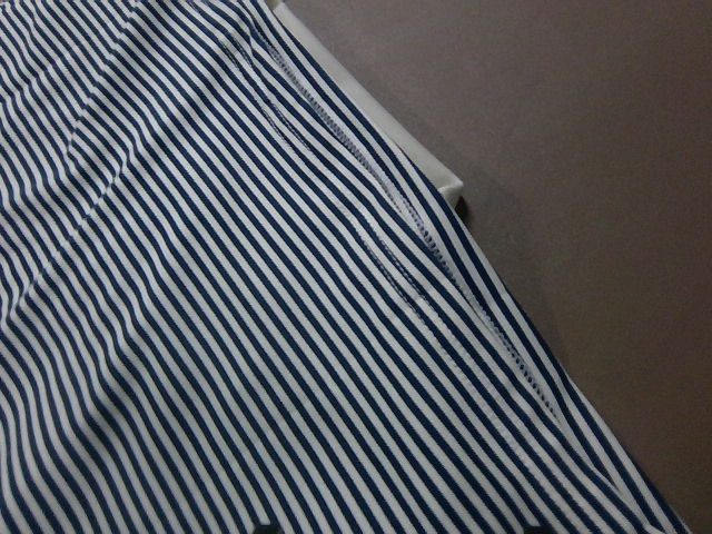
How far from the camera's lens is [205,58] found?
0.29 metres

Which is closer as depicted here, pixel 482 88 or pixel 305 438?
pixel 305 438

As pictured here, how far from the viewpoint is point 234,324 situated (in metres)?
0.24

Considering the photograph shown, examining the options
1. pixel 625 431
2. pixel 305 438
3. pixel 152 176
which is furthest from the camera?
pixel 152 176

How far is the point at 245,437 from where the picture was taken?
221 mm

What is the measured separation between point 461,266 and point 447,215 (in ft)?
0.08

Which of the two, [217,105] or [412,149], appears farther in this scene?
[217,105]

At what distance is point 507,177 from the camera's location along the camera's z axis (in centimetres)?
23.4

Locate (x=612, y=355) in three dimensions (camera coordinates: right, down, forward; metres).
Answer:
(0.100, 0.035, 0.201)

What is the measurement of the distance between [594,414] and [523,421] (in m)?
0.03

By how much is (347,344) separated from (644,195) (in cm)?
14.3

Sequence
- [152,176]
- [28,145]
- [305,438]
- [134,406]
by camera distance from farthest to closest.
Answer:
[28,145] > [152,176] > [134,406] > [305,438]

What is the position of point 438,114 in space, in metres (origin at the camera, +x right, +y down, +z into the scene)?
(0.040, -0.074, 0.251)

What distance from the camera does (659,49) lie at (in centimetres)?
24.2

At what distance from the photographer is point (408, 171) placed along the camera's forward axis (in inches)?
9.38

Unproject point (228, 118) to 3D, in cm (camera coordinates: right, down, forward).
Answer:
(-6.9, -7.9, 27.6)

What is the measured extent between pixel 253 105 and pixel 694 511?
262 millimetres

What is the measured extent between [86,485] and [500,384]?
0.613ft

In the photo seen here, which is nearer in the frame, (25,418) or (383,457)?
(383,457)

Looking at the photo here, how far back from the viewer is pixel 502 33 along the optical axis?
0.26 meters

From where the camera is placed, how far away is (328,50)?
27.6 centimetres

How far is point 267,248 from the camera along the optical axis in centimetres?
24.6

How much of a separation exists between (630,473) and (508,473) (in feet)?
0.14
